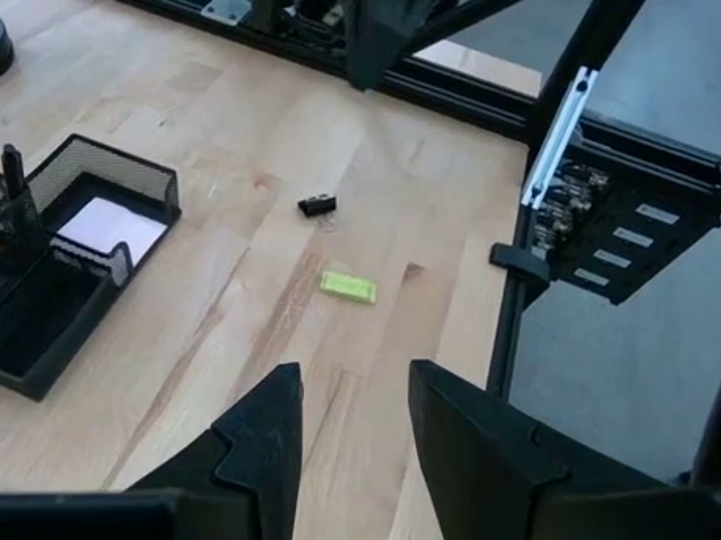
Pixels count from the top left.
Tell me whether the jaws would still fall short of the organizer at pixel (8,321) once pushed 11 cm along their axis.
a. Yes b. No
a
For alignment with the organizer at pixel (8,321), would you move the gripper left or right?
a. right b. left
b
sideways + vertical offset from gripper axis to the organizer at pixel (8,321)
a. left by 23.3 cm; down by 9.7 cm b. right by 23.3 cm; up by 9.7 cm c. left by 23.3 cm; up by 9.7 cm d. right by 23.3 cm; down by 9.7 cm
a
